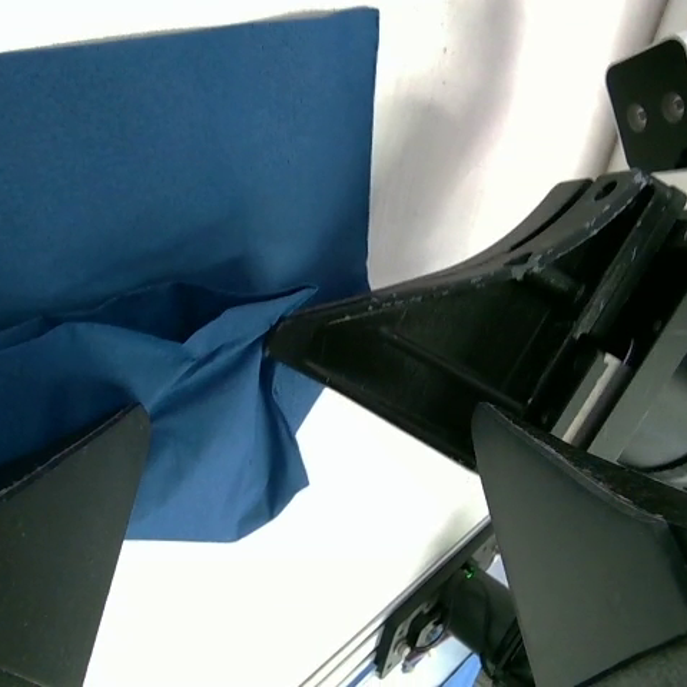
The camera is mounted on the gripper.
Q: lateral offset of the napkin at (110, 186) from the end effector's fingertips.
Left 1.7 in.

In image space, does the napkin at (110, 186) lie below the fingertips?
No.

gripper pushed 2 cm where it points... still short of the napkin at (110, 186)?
Yes.

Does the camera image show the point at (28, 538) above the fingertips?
No.

